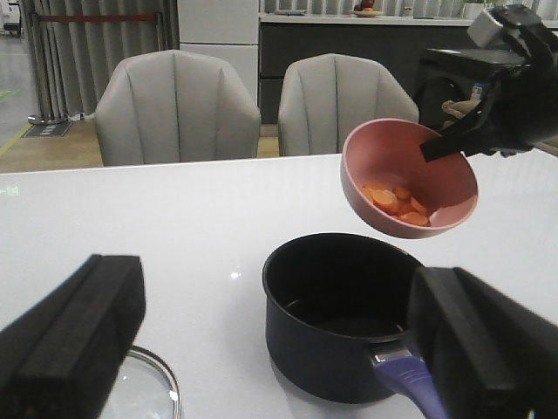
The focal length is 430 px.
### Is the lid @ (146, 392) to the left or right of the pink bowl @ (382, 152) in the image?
left

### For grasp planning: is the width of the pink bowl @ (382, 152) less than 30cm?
Yes

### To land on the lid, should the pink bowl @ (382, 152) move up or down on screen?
down

